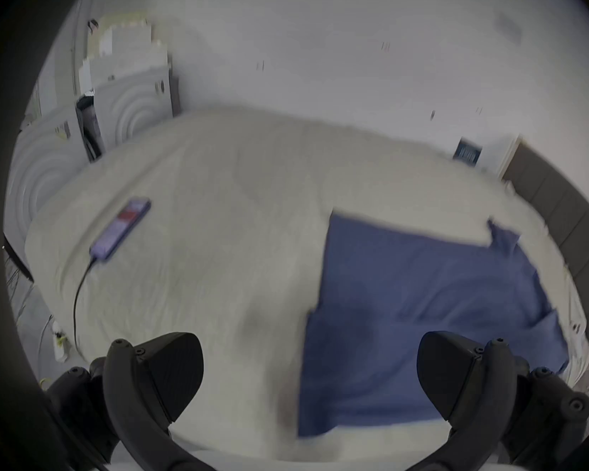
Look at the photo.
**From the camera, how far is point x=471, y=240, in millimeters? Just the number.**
364

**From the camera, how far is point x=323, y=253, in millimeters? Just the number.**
318

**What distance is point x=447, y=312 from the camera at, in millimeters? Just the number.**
248

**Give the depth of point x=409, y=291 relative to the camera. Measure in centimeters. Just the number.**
27.6

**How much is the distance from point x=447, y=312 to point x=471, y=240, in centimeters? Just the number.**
24.8

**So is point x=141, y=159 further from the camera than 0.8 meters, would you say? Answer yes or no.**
No.

